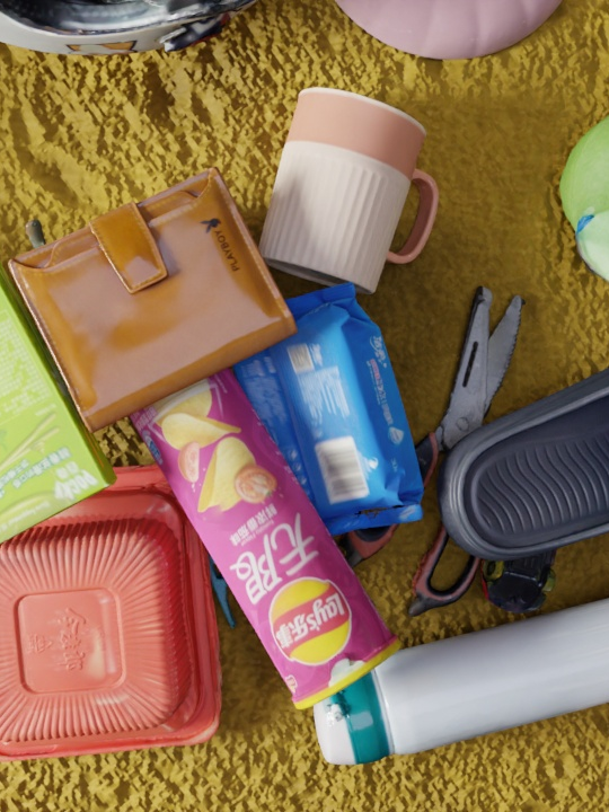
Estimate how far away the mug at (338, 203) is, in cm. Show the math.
Edge pixels: (375, 99), (328, 285)
True span across the view ≈ 12.1 cm
Apparent span = √((375 - 328)² + (285 - 99)²) = 192 px
Focal length ≈ 1030 px
Distance from the camera = focal length × true span / apparent span = 1030 × 12.1 / 192 = 64.9 cm
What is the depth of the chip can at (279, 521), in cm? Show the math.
Edge pixels: (182, 391), (350, 685)
True span across the view ≈ 20.1 cm
Apparent span = √((350 - 182)² + (685 - 391)²) = 339 px
Distance from the camera = focal length × true span / apparent span = 1030 × 20.1 / 339 = 61.1 cm
